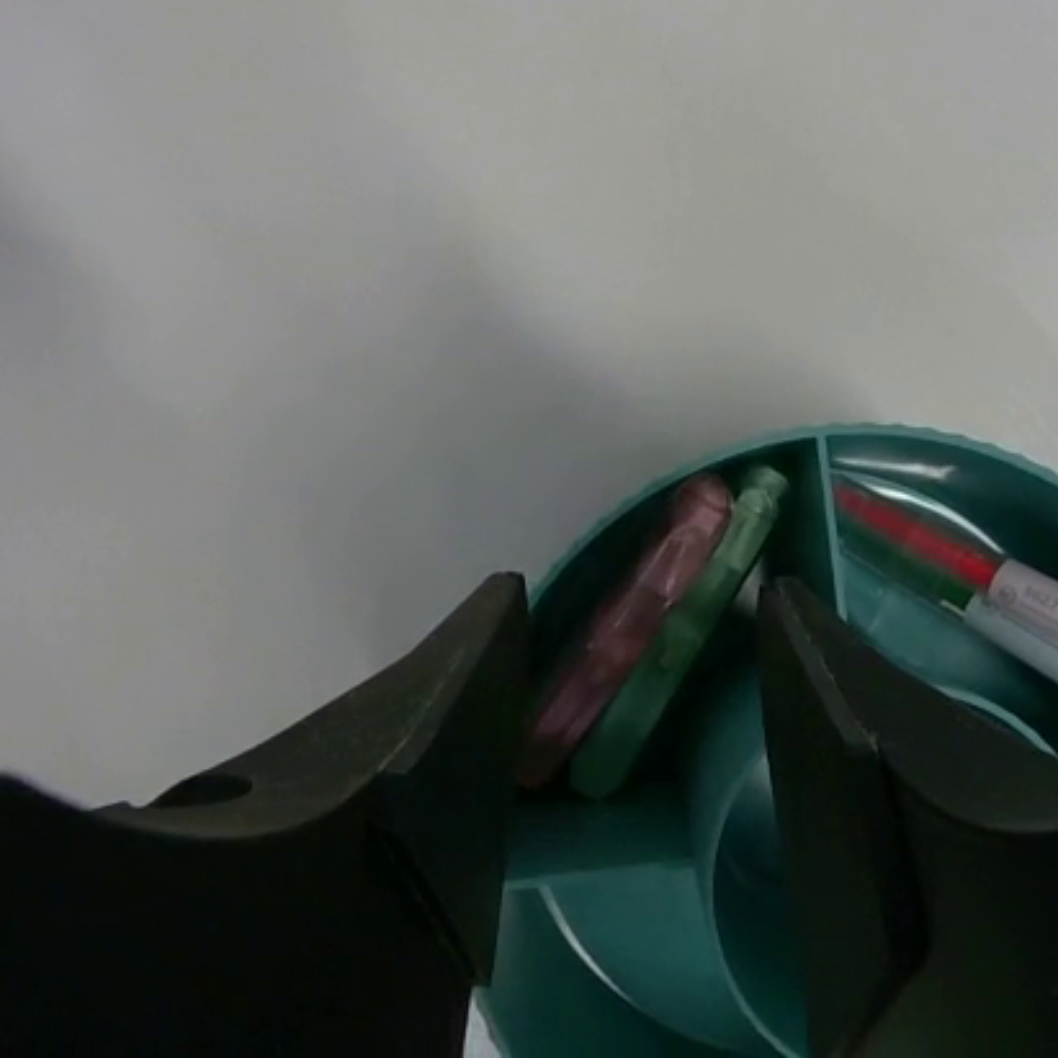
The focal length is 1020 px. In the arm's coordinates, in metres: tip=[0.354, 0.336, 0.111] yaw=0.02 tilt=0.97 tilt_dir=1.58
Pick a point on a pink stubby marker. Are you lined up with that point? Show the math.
Pink stubby marker: at (668, 570)
Spot straight below the gripper: (639, 595)
Error right in the picture ≈ 0.004 m
Error up in the picture ≈ 0.005 m
Picture right, in the arm's axes = (cos(yaw), sin(yaw)) = (cos(0.02), sin(0.02)) = (1.000, 0.020)
Picture up, in the arm's axes = (-sin(yaw), cos(yaw)) = (-0.020, 1.000)
Move = error right × picture right + error up × picture up = 0.004 × (1.000, 0.020) + 0.005 × (-0.020, 1.000) = (0.004, 0.005) m
New position = tip + move = (0.354, 0.336) + (0.004, 0.005) = (0.358, 0.341) m
Length of the move = √(0.004² + 0.005²) = 0.006 m
Lined up (within 0.02 m)? 0.006 < 0.02, so yes
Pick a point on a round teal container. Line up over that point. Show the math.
Round teal container: at (644, 935)
Spot straight below the gripper: (639, 595)
Error right in the picture ≈ 0.001 m
Error up in the picture ≈ -0.081 m
Picture right, in the arm's axes = (cos(yaw), sin(yaw)) = (cos(0.02), sin(0.02)) = (1.000, 0.020)
Picture up, in the arm's axes = (-sin(yaw), cos(yaw)) = (-0.020, 1.000)
Move = error right × picture right + error up × picture up = 0.001 × (1.000, 0.020) + (-0.081) × (-0.020, 1.000) = (0.003, -0.081) m
New position = tip + move = (0.354, 0.336) + (0.003, -0.081) = (0.357, 0.255) m
Length of the move = √(0.003² + (-0.081)²) = 0.081 m
Lined up already (within 0.02 m)? 0.081 ≥ 0.02, so no
